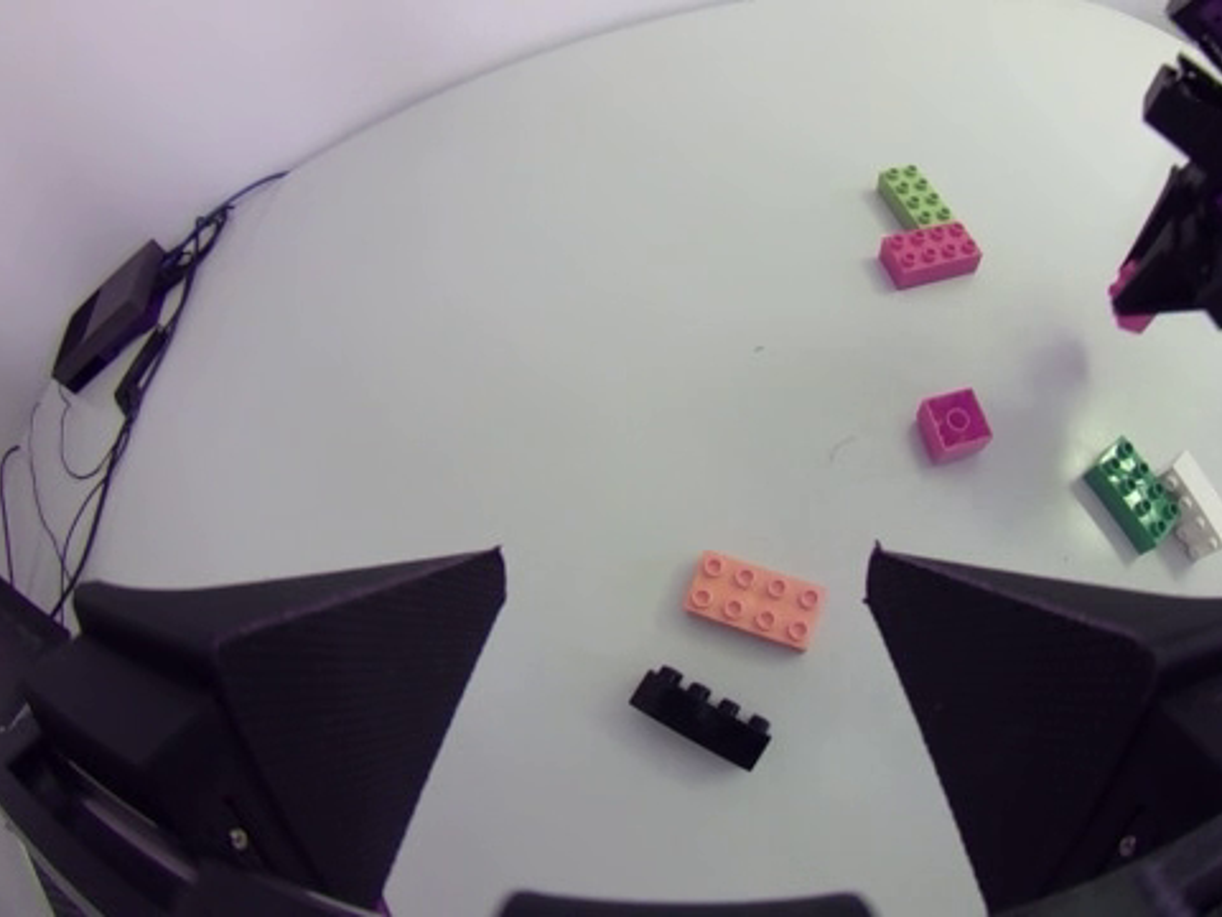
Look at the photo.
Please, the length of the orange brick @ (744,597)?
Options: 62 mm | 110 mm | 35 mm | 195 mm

62 mm

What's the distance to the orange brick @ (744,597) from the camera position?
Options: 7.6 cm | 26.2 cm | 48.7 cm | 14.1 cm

26.2 cm

